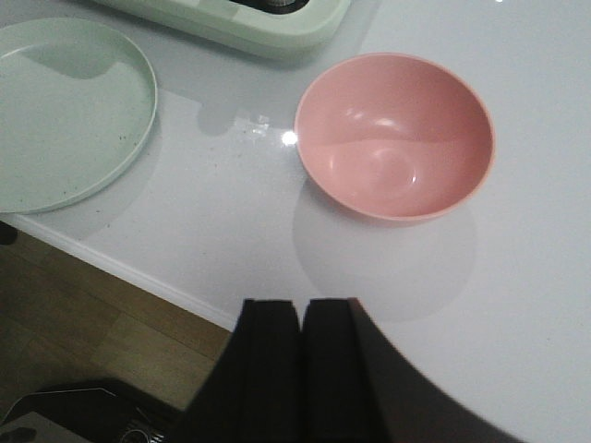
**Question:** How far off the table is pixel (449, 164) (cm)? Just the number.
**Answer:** 1.7

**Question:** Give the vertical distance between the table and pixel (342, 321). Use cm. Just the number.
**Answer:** 20.9

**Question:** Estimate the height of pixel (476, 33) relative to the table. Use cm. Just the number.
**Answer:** 0.0

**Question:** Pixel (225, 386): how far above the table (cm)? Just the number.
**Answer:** 22.7

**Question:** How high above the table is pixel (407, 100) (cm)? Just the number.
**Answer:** 3.1

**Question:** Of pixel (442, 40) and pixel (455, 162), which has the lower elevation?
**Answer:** pixel (442, 40)

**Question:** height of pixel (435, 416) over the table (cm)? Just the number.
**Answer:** 23.7

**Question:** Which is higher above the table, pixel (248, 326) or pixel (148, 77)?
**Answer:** pixel (248, 326)

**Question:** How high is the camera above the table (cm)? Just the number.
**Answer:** 31.3

